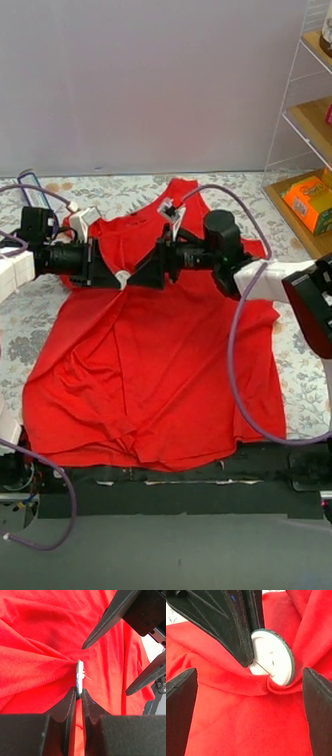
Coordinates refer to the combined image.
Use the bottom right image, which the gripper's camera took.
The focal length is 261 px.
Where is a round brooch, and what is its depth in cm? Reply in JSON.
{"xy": [273, 657], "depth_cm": 16.8}
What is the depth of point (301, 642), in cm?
20.9
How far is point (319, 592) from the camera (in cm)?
22.9
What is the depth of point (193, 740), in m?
0.292
